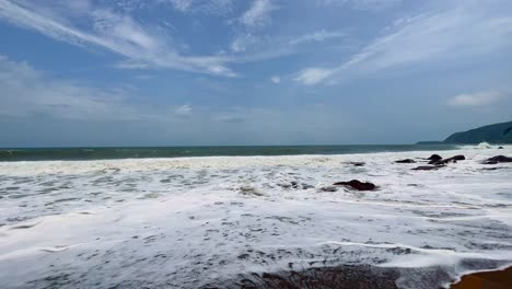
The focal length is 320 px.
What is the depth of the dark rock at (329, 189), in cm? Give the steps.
Opposite edges: (320, 189), (337, 189)
True span ≈ 33.6 cm
Span in pixels = 337 - 320 = 17 px
Distance from the camera = focal length * true span / span in pixels = 320 * 33.6 / 17 = 632.5 cm
